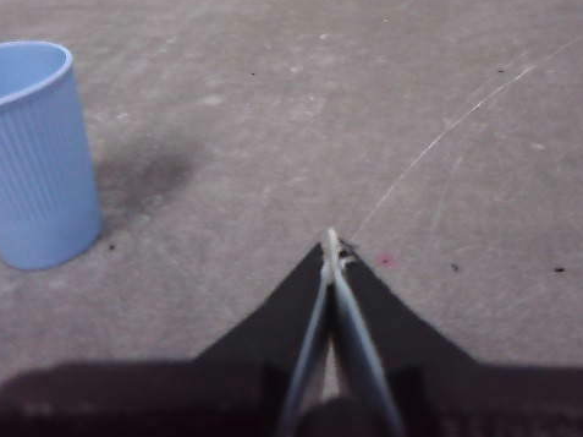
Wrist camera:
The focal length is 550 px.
With respect to the gripper tips, the lateral displacement of the ribbed blue plastic cup near (x=9, y=142) is 5.9 in to the left.
